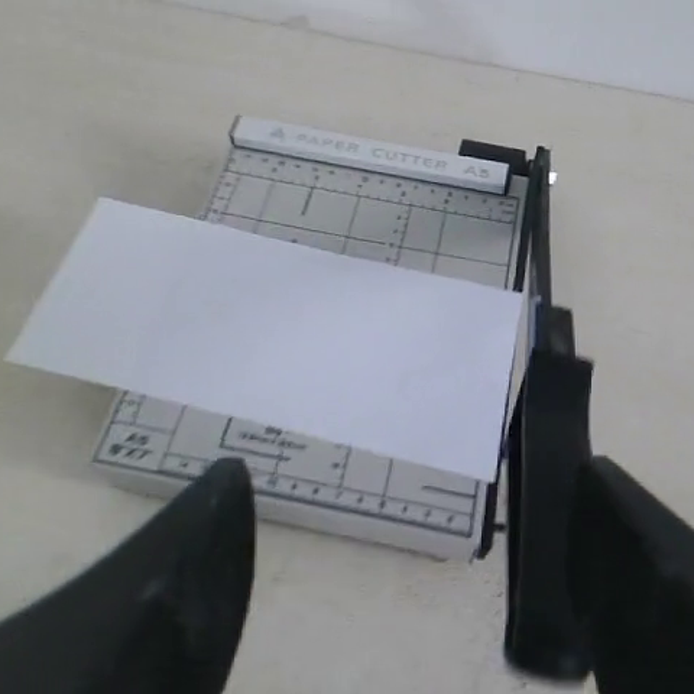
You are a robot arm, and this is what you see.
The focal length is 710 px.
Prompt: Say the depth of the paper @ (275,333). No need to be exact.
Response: 36 cm

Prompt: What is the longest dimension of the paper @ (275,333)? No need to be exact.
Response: 24 cm

